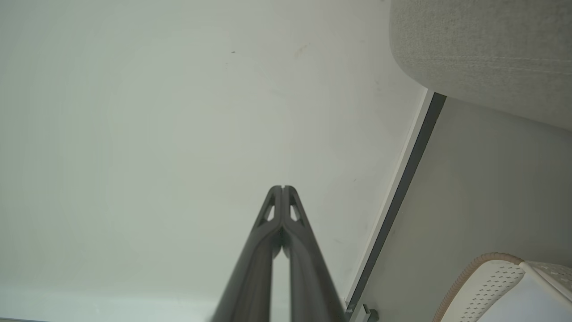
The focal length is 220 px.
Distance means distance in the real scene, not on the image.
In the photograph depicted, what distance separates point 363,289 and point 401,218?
0.428m

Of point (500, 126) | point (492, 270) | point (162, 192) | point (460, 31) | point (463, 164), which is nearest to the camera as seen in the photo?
point (460, 31)

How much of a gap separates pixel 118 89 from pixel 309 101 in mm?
492

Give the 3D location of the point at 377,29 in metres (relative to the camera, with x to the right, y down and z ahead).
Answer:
(0.224, -0.356, 0.517)

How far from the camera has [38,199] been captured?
2.210ft

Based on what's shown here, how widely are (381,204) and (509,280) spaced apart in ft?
1.422

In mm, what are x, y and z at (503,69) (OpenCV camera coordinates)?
(180, -89, 169)

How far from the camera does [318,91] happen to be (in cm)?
57.9

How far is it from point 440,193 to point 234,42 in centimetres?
68.0

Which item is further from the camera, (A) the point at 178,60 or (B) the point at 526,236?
(A) the point at 178,60

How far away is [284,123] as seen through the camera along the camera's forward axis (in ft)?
2.026

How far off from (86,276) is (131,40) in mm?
937

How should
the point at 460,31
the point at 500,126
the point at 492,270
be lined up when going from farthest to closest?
the point at 500,126, the point at 492,270, the point at 460,31

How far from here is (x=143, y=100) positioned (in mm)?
564

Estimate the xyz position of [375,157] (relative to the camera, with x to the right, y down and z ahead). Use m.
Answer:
(0.284, -0.064, 0.685)

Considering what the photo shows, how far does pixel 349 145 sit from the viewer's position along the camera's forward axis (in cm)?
66.0

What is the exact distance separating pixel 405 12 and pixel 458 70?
0.359 feet

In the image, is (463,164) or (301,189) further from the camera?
(301,189)

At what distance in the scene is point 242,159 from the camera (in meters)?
0.665

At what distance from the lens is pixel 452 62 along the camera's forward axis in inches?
8.62

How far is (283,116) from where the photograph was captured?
1.992 ft

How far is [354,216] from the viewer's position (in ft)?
2.621
